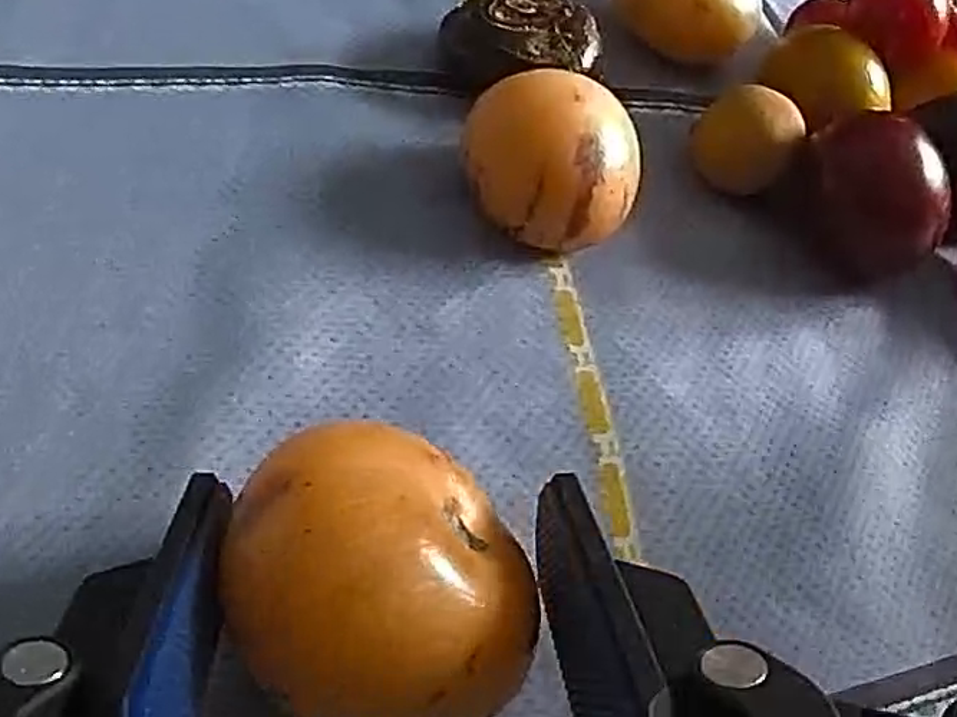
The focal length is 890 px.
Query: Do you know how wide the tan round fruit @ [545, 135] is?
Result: 36mm
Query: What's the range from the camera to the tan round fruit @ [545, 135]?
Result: 173mm
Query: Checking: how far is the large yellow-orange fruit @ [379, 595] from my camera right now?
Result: 95mm
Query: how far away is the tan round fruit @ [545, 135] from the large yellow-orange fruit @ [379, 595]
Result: 106mm
